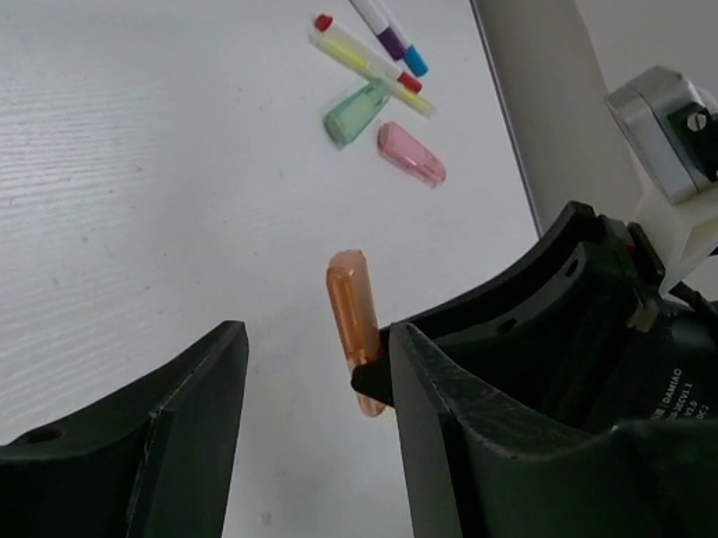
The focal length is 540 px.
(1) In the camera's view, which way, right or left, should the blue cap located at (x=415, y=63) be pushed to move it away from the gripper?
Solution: right
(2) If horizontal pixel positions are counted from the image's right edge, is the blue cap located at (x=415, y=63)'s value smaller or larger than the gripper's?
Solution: smaller
